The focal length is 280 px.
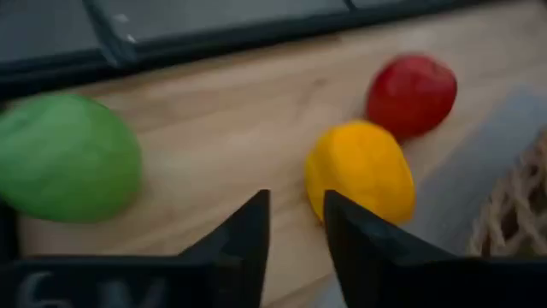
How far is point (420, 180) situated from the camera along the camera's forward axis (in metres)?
0.290

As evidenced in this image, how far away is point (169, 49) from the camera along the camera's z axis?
0.980ft

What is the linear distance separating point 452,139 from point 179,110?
316 millimetres

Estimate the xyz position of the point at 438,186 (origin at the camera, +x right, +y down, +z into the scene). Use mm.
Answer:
(172, 32, 291)

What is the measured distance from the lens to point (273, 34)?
0.347 metres

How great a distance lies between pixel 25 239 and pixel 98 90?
0.487 feet

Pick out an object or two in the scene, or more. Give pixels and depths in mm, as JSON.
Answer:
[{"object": "red apple", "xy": [411, 92], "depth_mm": 256}, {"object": "lemon", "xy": [361, 171], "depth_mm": 200}]

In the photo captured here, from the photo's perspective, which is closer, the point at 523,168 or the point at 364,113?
the point at 523,168

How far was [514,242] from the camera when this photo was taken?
0.160 meters

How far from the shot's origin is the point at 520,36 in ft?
1.582

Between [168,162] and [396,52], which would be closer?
[168,162]

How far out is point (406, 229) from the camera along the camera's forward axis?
25.8cm

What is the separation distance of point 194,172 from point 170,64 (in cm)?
13.5

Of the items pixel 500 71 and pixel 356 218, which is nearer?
pixel 356 218

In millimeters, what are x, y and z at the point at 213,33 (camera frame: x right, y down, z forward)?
(-74, -146, 329)

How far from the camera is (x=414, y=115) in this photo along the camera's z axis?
0.849ft

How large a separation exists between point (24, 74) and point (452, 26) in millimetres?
583

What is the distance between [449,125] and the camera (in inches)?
13.42
